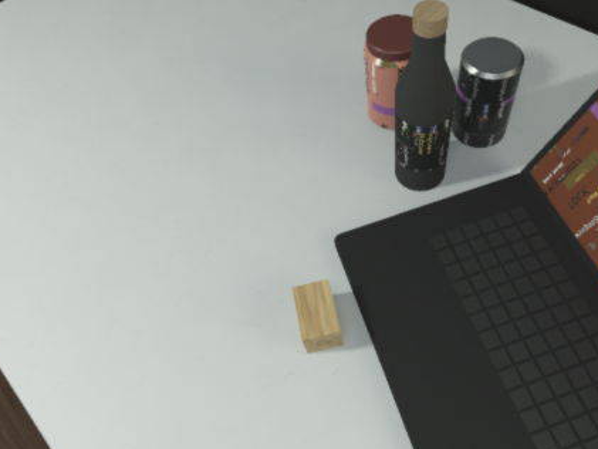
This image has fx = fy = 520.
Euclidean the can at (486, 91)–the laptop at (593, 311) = 25 centimeters
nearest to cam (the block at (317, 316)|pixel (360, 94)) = the block at (317, 316)
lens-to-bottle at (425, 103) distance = 49 centimeters
